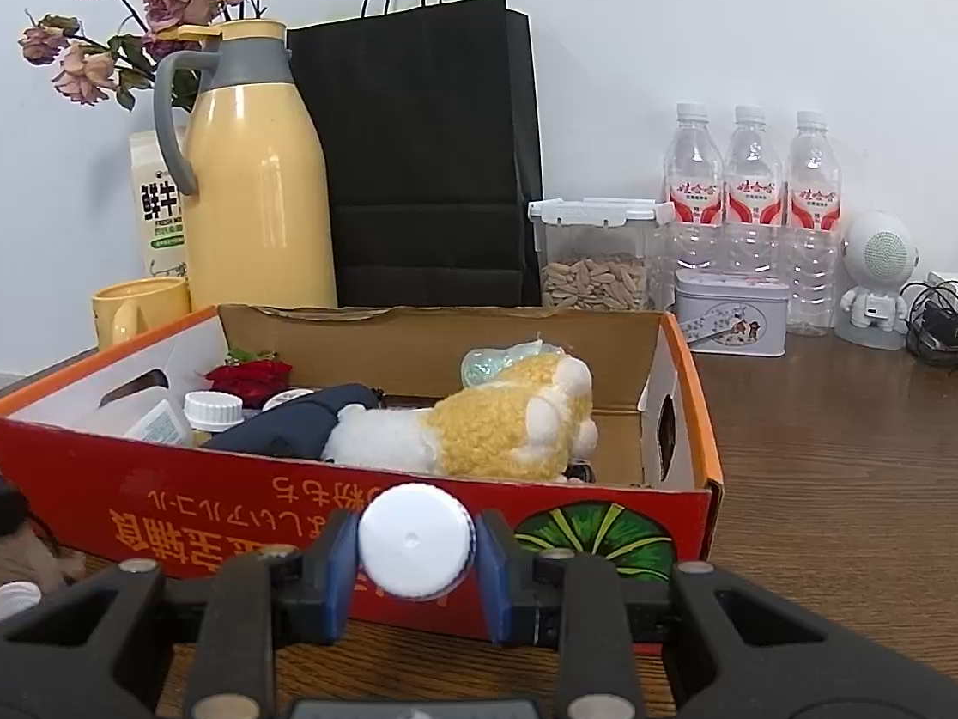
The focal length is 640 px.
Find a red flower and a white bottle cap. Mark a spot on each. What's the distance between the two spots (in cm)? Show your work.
Red flower: at (255, 379), depth ≈ 43.0 cm
White bottle cap: at (413, 531), depth ≈ 13.1 cm
Gap across the image ≈ 11.4 cm
Depth gap = 43.0 - 13.1 = 29.9 cm
Distance = sqrt(gap across the image^2 + depth gap^2) = sqrt(11.4^2 + 29.9^2) = 32.0 cm
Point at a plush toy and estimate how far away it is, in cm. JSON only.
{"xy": [518, 426], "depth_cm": 24.2}
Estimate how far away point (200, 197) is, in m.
0.52
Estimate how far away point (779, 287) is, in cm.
49.8
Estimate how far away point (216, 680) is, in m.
0.06
